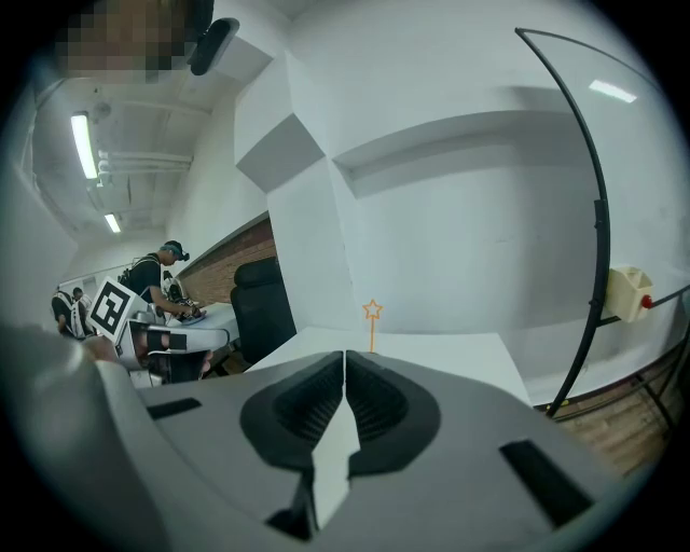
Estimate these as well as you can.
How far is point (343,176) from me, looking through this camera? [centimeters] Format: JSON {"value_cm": 63.6}
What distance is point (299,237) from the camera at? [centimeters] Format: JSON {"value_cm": 69.4}
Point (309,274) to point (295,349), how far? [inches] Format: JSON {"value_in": 12.6}
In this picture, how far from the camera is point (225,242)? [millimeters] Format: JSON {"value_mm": 1359}
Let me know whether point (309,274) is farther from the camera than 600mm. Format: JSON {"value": true}
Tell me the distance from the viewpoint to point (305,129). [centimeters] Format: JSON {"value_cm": 46.1}
